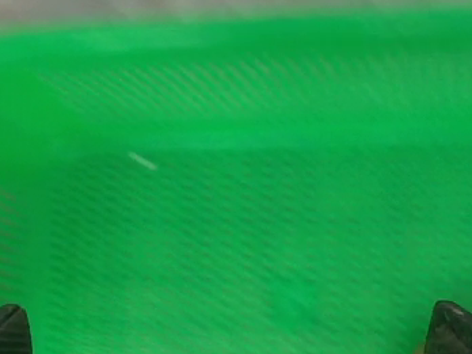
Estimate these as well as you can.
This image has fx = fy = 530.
remaining stroke from the jaw tips to the green basket at (x=252, y=220):
0.187 m
required lateral move for the green basket at (x=252, y=220):
right
